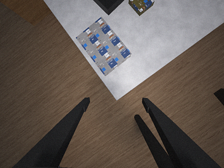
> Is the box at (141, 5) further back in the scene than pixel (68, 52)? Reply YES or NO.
NO
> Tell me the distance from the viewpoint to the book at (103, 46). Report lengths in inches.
15.5 in
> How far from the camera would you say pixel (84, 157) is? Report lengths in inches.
51.9 in
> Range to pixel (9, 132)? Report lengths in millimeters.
1442 mm
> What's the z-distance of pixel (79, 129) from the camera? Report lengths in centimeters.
134.1 cm
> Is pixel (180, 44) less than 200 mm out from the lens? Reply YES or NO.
NO
